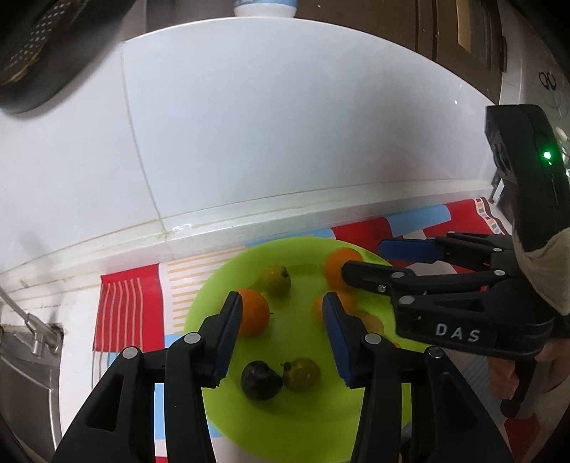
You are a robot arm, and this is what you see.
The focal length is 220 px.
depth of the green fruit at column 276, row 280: 8 in.
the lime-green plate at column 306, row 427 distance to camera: 4 in.
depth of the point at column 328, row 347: 7 in.
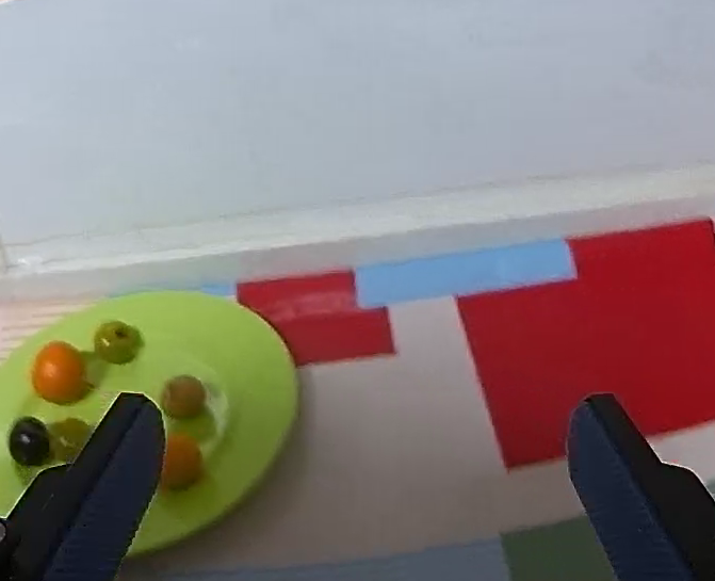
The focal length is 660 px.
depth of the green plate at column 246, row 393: 15 in.
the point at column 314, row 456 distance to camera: 14 in.
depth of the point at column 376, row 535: 12 in.
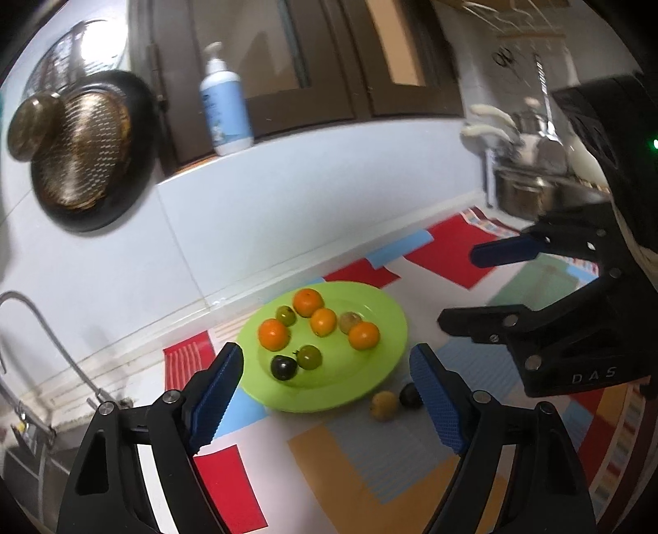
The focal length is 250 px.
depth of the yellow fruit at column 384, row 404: 8 in.
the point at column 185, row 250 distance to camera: 12 in.
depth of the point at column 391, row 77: 16 in.
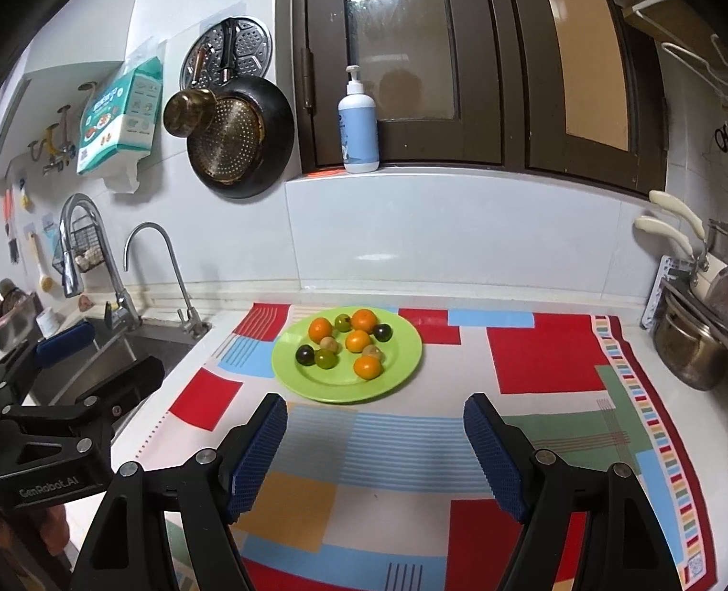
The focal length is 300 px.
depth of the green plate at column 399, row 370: 15 in.
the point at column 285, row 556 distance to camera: 7 in.
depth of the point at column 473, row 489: 9 in.
